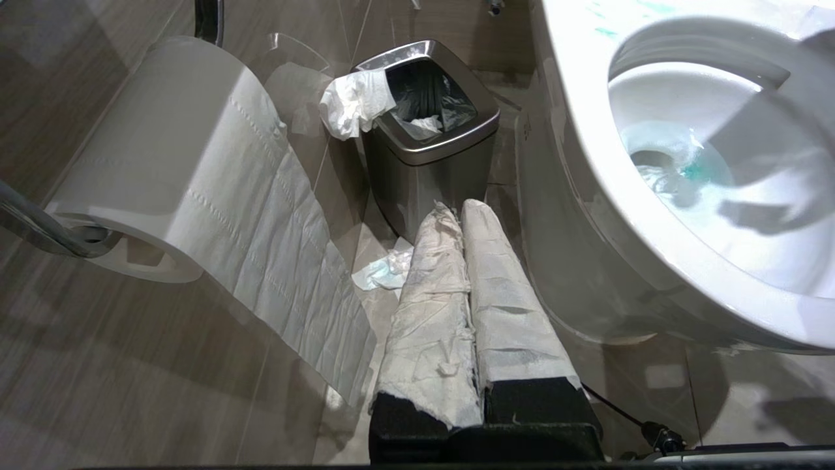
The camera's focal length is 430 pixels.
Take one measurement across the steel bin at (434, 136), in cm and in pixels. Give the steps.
Actual size ≈ 21.8 cm
Edge pixels: (364, 150), (498, 125)
Apparent size = √((498 − 364)² + (150 − 125)²) = 136 px
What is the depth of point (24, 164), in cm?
20.2
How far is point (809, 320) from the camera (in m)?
0.335
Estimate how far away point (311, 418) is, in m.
0.667
